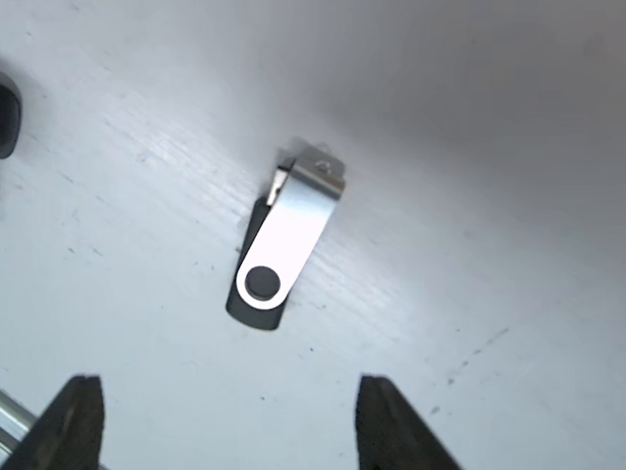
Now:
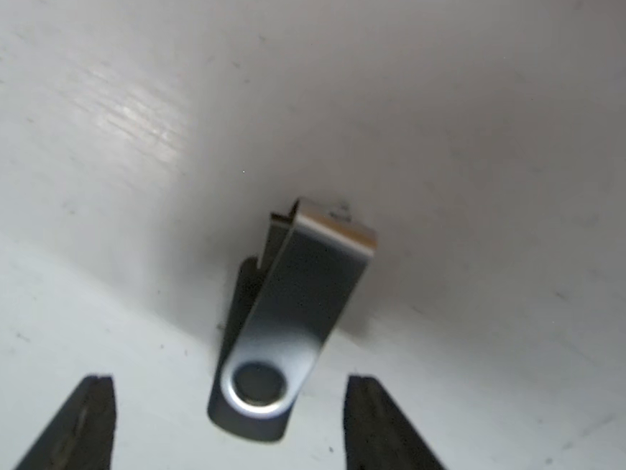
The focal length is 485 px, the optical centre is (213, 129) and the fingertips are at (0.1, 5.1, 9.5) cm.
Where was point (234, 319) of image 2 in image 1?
[247, 241]
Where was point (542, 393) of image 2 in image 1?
[459, 307]
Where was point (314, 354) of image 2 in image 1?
[301, 264]
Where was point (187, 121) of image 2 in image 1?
[227, 102]
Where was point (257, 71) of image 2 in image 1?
[273, 71]
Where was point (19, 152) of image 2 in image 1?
[112, 117]
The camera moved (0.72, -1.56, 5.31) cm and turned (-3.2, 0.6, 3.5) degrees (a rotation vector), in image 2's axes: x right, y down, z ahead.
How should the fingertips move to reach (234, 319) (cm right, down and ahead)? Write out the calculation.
Match in image 1: (247, 241)
Lens distortion: small
Without the rotation = (247, 241) rotated by (3.2, -0.6, -3.5) degrees = (247, 211)
Disparity in y = 211 - 319 = -108 px
Pixels from centre = 211 - 129 = 82 px
Depth = (focal length × move down - pixels from centre × move ahead) / disparity = (485 × (-1.56) - 82 × 5.31) / (-108) = (-756.6 - 435.42) / (-108) = -1192.02 / (-108) = 11.0 cm
Right of the camera ≈ 0.5 cm
Down from the camera ≈ 4.0 cm
Offset = (right, down, depth) - fingertips = (0.5, 4.0, 11.0) - (0.1, 5.1, 9.5) = (0.4, -1.1, 1.5) cm
Between the fingers? no
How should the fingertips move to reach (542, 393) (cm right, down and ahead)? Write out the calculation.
Match in image 1: (459, 307)
Lens distortion: small
Without the rotation = (459, 307) rotated by (3.2, -0.6, -3.5) degrees = (458, 261)
Disparity in y = 261 - 393 = -132 px
Pixels from centre = 261 - 129 = 132 px
Depth = (focal length × move down - pixels from centre × move ahead) / disparity = (485 × (-1.56) - 132 × 5.31) / (-132) = (-756.6 - 700.92) / (-132) = -1457.52 / (-132) = 11.0 cm
Right of the camera ≈ 7.5 cm
Down from the camera ≈ 5.5 cm
Offset = (right, down, depth) - fingertips = (7.5, 5.5, 11.0) - (0.1, 5.1, 9.5) = (7.4, 0.4, 1.5) cm
Between the fingers? no
